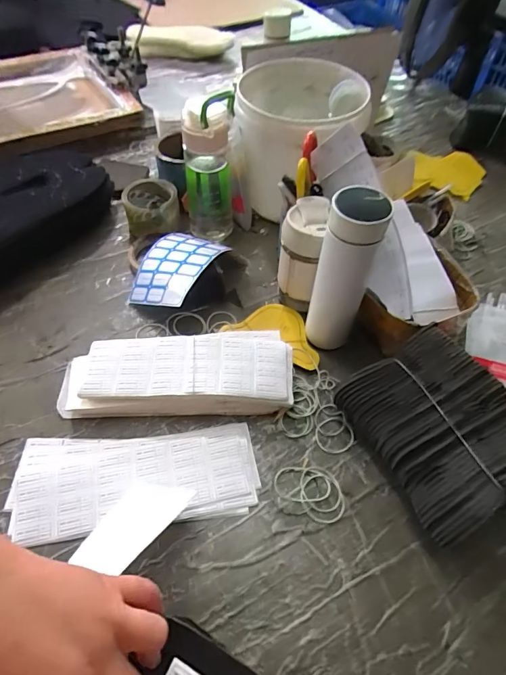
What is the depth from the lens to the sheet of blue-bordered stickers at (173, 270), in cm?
62.1
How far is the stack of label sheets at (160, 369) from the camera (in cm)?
53.2
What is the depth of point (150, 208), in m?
0.678
